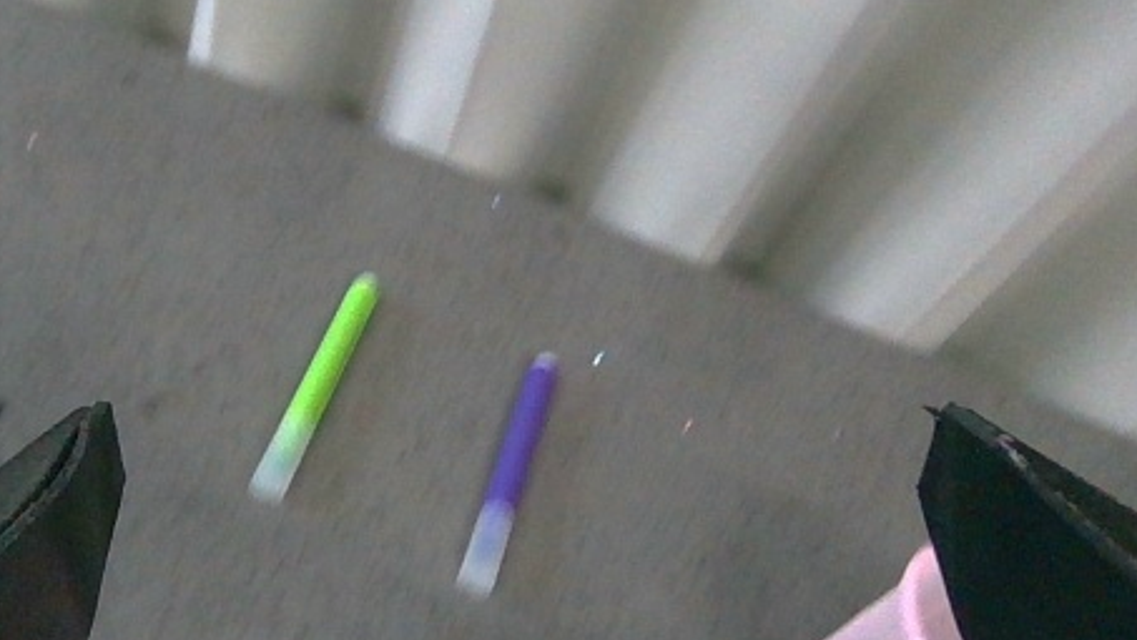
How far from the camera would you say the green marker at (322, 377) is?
The camera is 18.4 inches from the green marker at (322, 377).
